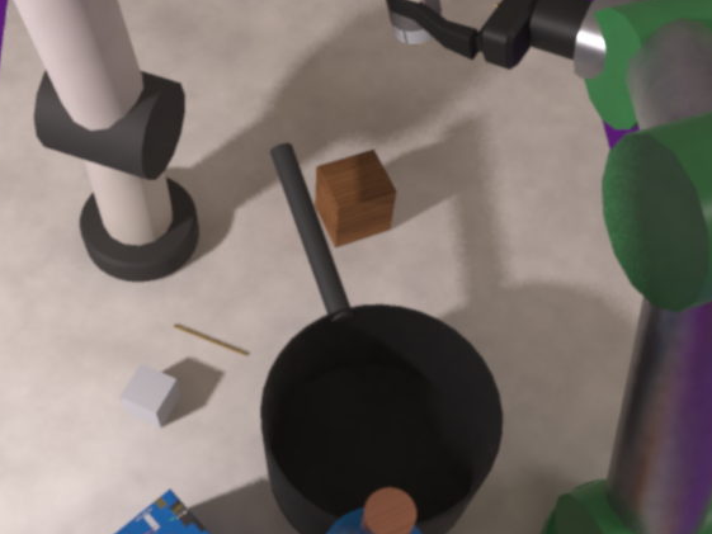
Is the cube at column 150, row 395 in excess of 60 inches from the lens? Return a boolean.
false
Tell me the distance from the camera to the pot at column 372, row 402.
35.0 inches
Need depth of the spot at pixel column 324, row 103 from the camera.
42.5 inches
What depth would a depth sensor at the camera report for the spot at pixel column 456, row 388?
34.1 inches
